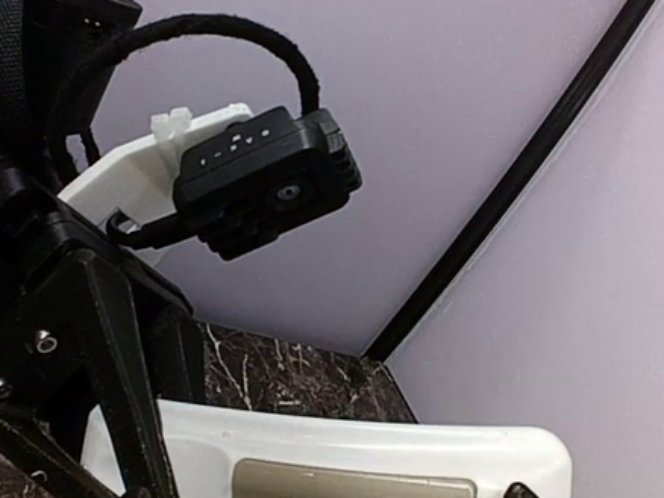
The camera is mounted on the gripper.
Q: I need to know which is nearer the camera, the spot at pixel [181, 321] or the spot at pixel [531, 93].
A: the spot at pixel [181, 321]
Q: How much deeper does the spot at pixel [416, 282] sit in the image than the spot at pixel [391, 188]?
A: 14.9 centimeters
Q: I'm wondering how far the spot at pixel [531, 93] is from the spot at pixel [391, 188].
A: 27.9 centimeters
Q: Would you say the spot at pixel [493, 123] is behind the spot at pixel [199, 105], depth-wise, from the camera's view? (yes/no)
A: yes
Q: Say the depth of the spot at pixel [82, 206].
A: 15.3 centimeters
